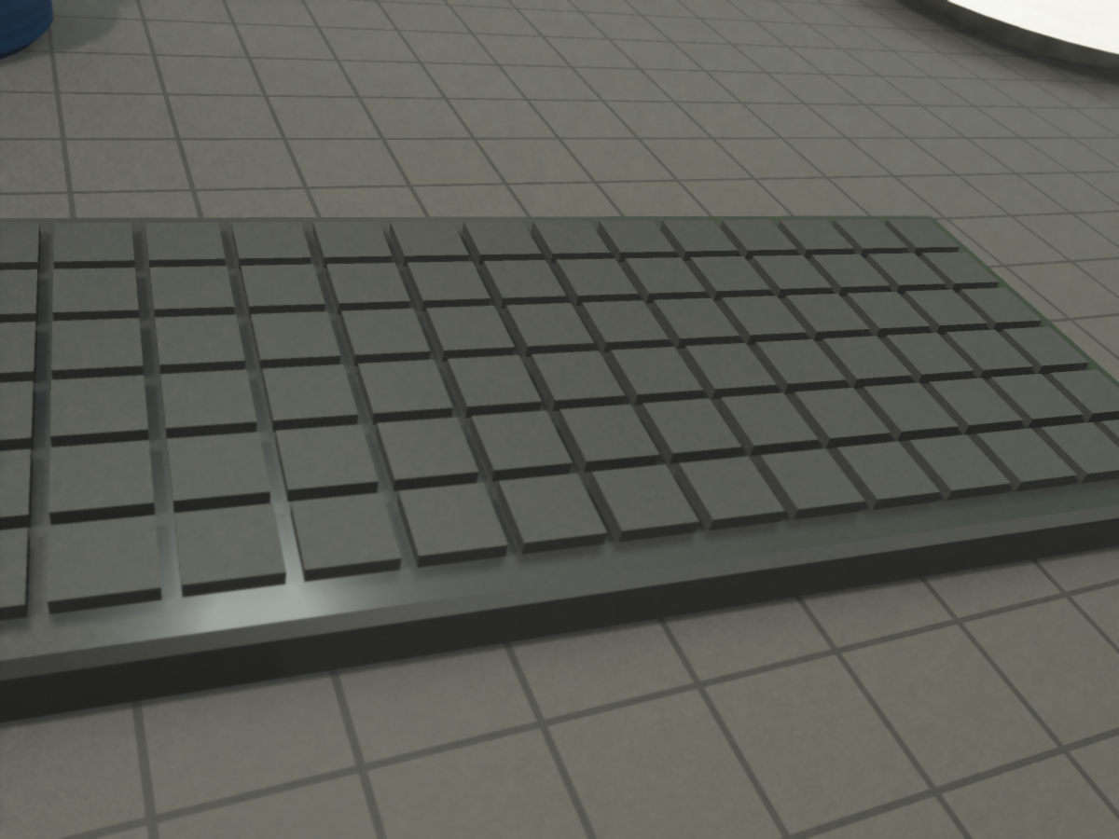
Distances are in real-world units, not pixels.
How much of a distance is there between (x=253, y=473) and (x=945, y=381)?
0.16m

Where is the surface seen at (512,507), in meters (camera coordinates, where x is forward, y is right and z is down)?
(0.192, -0.009, 0.016)

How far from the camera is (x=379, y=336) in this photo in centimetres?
22.5

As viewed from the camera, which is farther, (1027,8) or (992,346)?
(1027,8)

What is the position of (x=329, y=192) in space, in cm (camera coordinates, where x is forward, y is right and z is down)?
(30.3, -6.6, -6.5)

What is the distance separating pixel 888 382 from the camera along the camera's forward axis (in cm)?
25.2

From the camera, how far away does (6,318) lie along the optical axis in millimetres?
208

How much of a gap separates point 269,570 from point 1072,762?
0.483 feet

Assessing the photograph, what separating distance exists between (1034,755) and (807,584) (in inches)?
1.96

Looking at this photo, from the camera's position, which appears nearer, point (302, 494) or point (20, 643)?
point (20, 643)

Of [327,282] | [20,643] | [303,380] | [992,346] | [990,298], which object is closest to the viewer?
[20,643]

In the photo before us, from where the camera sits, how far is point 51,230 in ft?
0.78

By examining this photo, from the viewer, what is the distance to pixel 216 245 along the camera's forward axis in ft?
0.79

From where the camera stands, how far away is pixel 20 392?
191 millimetres

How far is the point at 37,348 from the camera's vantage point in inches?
8.12

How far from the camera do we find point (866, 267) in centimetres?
29.2

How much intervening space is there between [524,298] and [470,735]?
0.360 ft
